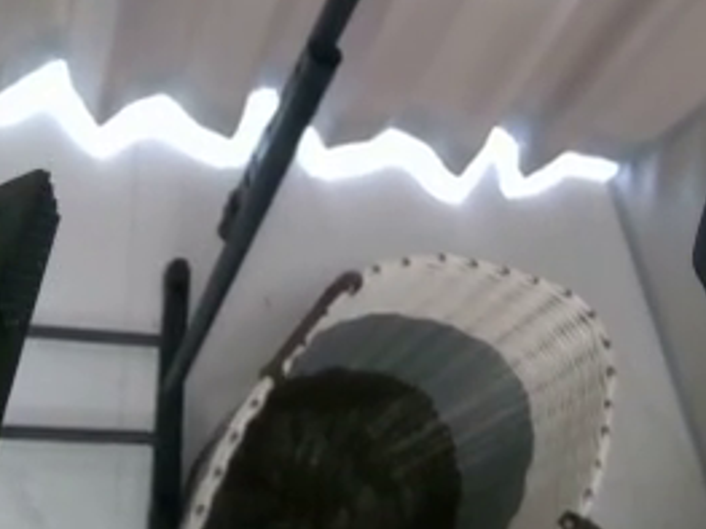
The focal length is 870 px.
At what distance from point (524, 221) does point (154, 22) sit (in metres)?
0.74

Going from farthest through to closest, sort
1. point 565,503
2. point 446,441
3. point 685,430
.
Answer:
point 685,430 > point 446,441 > point 565,503

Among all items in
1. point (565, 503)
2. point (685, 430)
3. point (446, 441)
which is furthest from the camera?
point (685, 430)

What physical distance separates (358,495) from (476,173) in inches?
24.22

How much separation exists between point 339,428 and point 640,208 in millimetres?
747

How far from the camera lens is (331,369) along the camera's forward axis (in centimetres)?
109.0

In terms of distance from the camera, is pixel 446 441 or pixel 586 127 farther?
pixel 586 127

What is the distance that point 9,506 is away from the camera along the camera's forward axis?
1.05 metres

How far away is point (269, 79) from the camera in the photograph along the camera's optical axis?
1296mm

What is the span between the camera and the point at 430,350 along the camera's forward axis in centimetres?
105.6

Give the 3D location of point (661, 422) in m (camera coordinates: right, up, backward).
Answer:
(0.500, -0.256, -1.449)

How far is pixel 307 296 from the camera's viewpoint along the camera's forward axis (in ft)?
4.29

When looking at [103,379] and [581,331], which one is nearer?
[581,331]

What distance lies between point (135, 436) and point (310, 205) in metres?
0.46

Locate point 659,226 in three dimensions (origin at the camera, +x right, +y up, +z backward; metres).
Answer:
(0.538, 0.069, -1.554)

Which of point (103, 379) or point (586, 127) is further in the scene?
point (586, 127)

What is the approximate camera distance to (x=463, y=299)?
3.109 feet

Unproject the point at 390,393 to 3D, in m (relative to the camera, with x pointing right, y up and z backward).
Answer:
(0.045, -0.165, -1.133)

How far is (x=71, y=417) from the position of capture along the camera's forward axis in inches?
43.86

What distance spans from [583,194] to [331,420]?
71.4 cm

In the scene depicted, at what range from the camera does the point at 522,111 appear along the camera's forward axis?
142.6 cm

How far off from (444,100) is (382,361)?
48.8cm

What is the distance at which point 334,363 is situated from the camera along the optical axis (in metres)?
1.08
